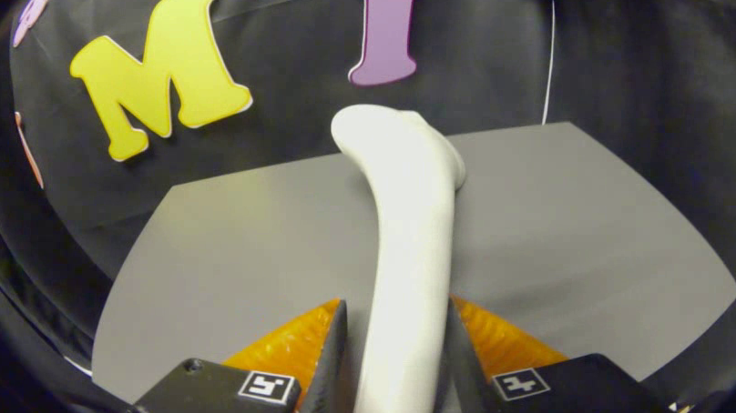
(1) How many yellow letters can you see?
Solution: I can see one yellow letter.
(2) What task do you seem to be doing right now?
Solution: Gripping a long white object
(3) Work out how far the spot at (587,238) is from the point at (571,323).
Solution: roughly 7.9 centimeters
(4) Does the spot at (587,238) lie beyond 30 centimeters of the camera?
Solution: Nope.
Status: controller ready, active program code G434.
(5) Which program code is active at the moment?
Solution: G434
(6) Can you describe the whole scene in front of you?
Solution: A long, smooth white object with a knobbed end is between my gripper's orange and black fingers, above a plain grey surface. Behind it is dark fabric with colourful letter shapes, including a yellow M and part of a purple one. Black-and-white square markers are visible on the gripper.
